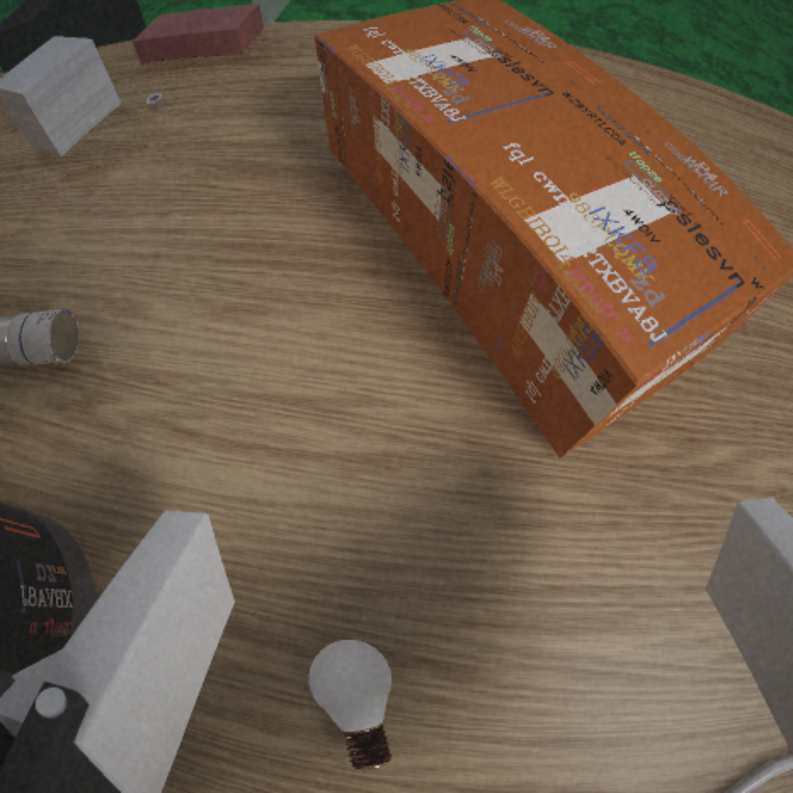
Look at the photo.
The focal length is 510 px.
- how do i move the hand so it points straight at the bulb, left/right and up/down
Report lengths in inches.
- left 1.1 in, then down 2.0 in
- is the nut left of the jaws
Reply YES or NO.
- YES
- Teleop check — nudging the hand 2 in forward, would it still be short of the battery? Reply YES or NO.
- YES
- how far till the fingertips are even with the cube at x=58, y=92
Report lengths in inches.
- 6.6 in
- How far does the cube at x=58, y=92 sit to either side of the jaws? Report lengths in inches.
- left 8.2 in
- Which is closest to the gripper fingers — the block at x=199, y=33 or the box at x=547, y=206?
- the box
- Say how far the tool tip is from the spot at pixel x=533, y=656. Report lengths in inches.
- 2.8 in
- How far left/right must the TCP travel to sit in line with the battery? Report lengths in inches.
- left 6.7 in
